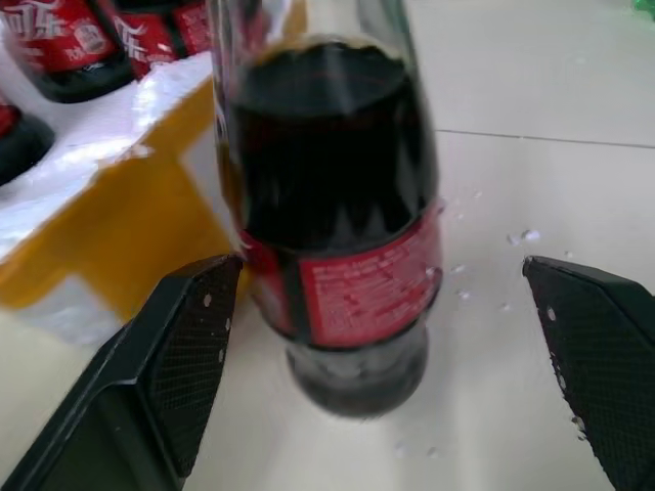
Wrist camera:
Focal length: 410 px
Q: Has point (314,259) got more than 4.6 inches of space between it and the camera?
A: No.
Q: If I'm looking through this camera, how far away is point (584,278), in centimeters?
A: About 7.9 centimeters.
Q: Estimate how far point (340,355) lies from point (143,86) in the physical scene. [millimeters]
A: About 114 millimeters.
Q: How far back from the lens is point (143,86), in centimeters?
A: About 14.2 centimeters.
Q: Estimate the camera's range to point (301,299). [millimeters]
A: About 98 millimeters.
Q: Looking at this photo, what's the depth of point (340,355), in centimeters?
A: About 11.5 centimeters.
